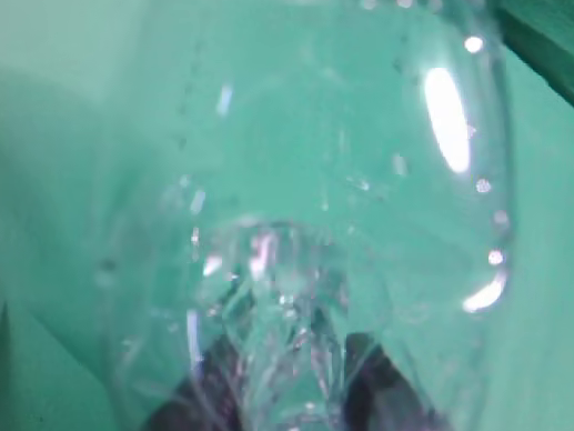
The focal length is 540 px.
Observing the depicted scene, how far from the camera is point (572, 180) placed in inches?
13.99

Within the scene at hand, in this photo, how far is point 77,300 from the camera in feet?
0.866

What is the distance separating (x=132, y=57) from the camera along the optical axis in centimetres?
31.7

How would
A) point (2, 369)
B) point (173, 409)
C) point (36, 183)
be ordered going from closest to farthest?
point (173, 409), point (2, 369), point (36, 183)

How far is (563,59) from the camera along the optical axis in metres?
0.398

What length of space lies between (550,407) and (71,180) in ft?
0.928

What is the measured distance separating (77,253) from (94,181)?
39mm

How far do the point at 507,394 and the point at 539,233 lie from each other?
10.1 cm

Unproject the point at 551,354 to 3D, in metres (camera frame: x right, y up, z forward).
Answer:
(0.150, -0.079, 0.310)

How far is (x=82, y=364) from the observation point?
0.831 feet

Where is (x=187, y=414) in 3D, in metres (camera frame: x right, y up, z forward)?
(-0.015, -0.030, 0.083)

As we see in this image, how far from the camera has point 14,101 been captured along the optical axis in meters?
0.292

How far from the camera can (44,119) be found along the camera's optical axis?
29.3 centimetres

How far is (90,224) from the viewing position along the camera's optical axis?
27.8 centimetres

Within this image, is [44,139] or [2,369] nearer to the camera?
[2,369]

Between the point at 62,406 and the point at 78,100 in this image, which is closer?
the point at 62,406

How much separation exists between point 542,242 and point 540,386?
0.281ft
